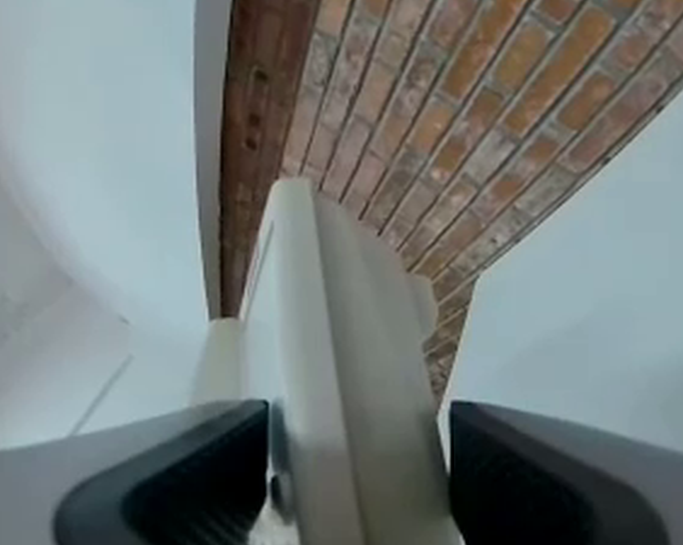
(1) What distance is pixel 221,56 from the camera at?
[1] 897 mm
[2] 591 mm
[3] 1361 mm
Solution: 2
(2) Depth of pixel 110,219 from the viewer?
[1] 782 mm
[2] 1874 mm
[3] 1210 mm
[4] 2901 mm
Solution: 3
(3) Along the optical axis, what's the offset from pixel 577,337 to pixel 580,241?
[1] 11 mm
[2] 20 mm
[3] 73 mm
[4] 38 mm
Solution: 3
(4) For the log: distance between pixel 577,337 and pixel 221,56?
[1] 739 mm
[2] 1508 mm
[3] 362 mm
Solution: 1
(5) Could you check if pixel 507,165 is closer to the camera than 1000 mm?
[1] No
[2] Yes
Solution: 2
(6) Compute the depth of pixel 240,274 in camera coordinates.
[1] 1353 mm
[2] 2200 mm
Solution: 1
